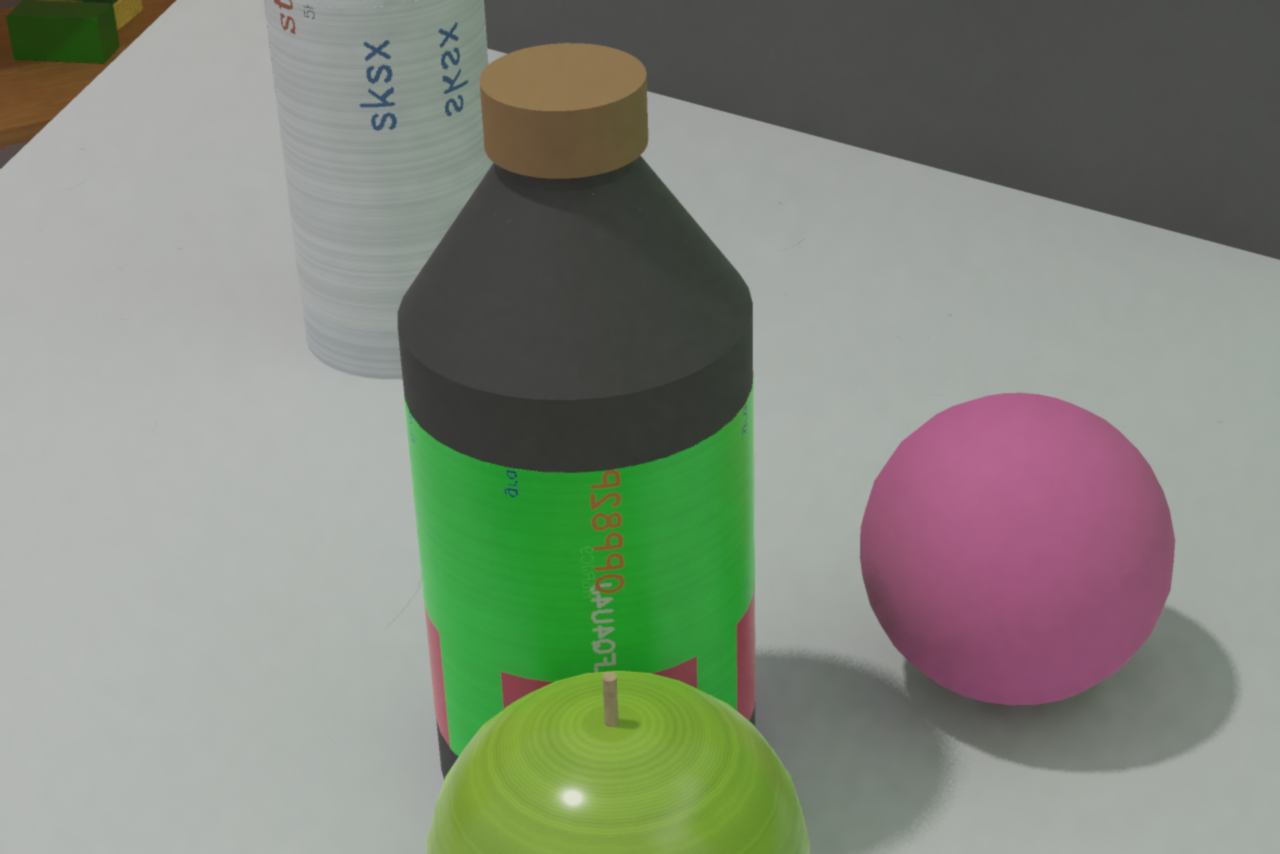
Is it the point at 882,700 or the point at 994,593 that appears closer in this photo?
the point at 994,593

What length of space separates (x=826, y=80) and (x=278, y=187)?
177 mm

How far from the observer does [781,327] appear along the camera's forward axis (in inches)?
25.78

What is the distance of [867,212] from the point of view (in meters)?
0.713

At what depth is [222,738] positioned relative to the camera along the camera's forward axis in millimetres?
510

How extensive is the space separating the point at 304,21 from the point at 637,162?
0.614 feet

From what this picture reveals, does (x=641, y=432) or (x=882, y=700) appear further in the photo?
(x=882, y=700)

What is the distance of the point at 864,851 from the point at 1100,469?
0.091 m

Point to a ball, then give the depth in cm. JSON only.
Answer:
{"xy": [1017, 549], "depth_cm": 47.1}

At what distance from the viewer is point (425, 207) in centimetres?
61.2

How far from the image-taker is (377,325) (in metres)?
0.628

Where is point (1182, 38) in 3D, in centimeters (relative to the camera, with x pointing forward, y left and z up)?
(66.5, -15.4, 11.0)

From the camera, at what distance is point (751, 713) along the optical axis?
1.600ft

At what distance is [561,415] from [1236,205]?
12.83 inches

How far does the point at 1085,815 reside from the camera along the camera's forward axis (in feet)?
1.578

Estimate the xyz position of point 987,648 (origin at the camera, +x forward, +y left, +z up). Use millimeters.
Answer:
(478, -71, -45)

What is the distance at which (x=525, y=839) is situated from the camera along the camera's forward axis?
0.398 metres

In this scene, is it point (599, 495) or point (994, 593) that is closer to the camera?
point (599, 495)
